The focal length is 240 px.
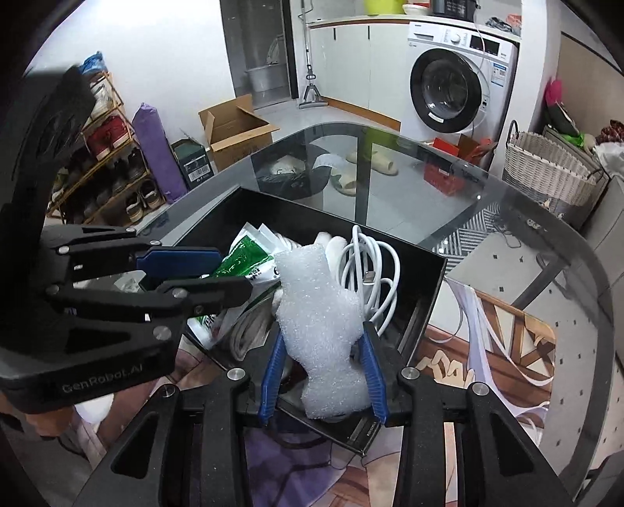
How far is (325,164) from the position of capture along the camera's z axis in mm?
449

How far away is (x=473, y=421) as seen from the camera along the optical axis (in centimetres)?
5.2

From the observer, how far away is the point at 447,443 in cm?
11.9

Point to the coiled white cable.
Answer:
(371, 273)

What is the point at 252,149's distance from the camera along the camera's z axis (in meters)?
1.035

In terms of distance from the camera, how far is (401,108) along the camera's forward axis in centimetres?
119.9

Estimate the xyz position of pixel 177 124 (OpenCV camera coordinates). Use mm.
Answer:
(-809, -803, 954)

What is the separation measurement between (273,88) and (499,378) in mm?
2403

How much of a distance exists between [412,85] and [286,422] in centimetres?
142.0

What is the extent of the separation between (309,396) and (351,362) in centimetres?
2.6

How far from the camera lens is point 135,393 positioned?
142 millimetres

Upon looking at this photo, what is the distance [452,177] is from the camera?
0.347 meters

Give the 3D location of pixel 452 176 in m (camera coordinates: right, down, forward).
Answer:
(0.221, -0.162, 0.346)

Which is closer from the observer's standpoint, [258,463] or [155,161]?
[258,463]

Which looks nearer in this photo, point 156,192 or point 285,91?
point 156,192

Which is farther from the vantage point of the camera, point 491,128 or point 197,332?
point 491,128

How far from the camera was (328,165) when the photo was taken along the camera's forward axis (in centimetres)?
44.9

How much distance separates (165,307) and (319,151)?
45.6 cm
